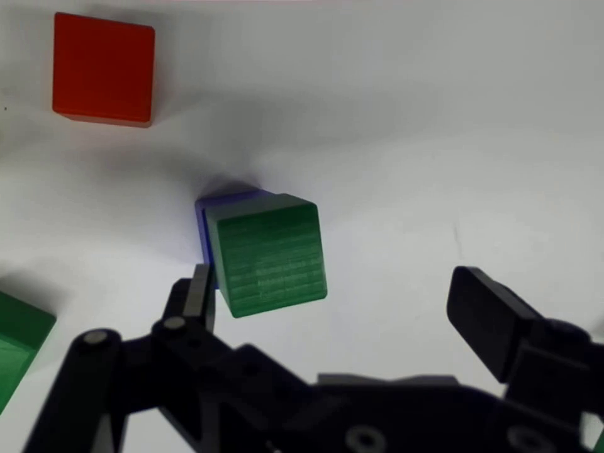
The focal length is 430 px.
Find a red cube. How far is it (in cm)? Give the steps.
Location: (102, 48)
Endpoints: (54, 67), (153, 72)
Span in pixels = √((153 - 54)² + (72 - 67)²) = 99 px
True span ≈ 5.0 cm
Depth = focal length × true span / span in pixels = 430 × 5.0 / 99 = 21.7 cm
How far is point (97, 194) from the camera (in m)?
0.281
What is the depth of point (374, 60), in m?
0.305
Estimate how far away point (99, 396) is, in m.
0.088
